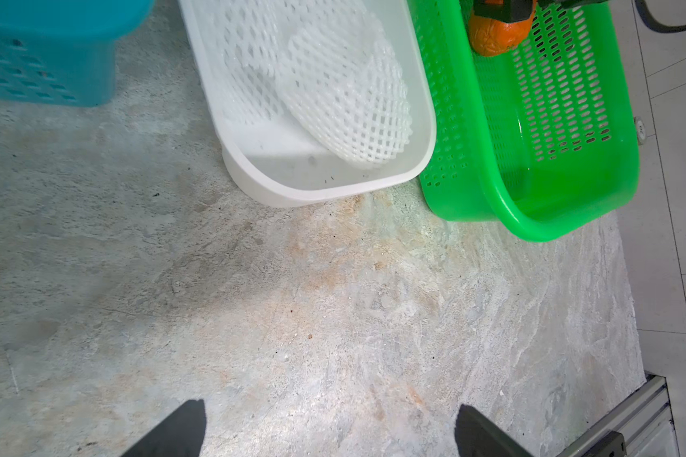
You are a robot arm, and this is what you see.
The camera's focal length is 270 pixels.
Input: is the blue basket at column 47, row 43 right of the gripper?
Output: No
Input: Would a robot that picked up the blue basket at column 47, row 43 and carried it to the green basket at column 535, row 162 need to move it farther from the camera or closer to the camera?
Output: farther
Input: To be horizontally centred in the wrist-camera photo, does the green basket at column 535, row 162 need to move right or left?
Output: left
